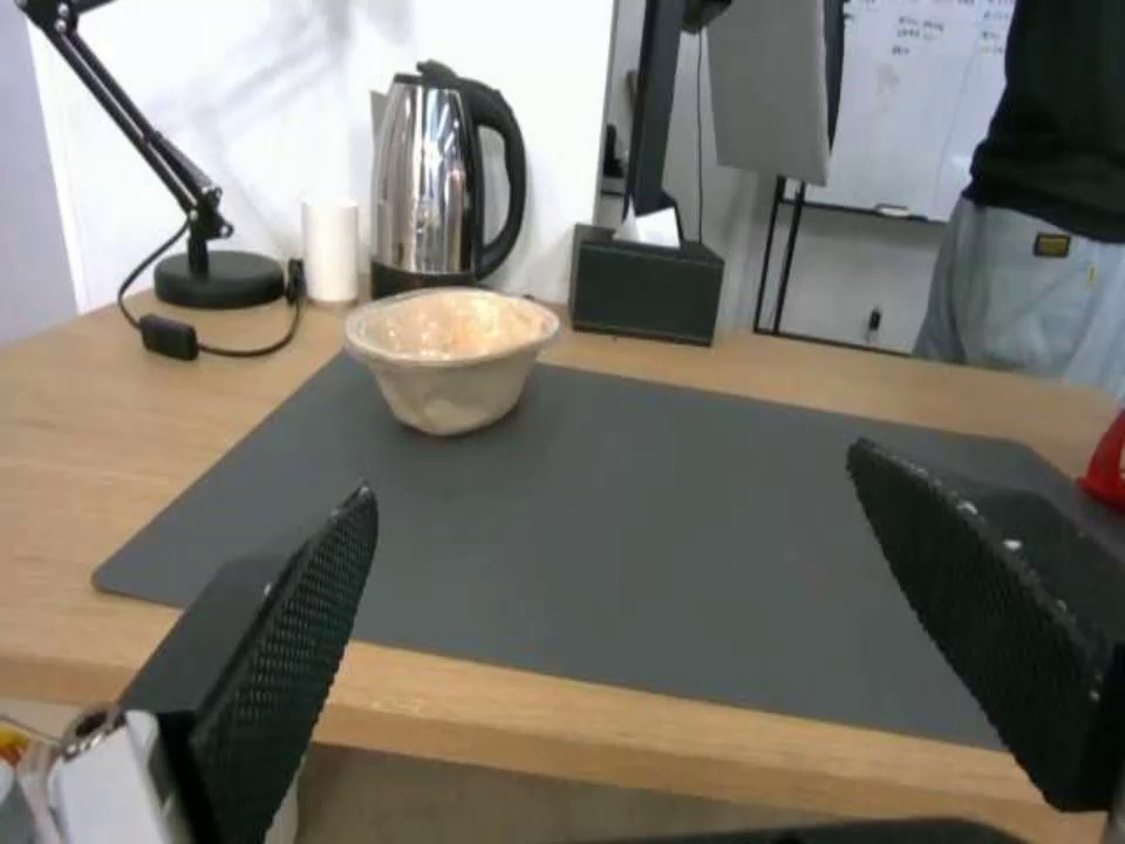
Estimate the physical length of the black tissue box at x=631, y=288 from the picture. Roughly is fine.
I'd put the black tissue box at x=631, y=288 at 20 centimetres.
